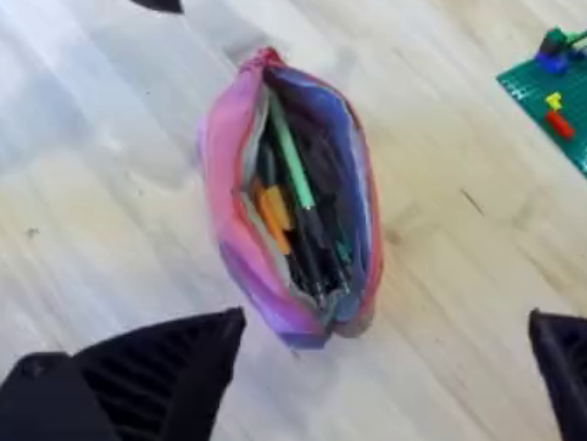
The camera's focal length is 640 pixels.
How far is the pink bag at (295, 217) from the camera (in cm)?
47.8
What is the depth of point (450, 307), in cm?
51.9
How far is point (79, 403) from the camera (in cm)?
12.9
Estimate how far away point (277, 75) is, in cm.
47.0
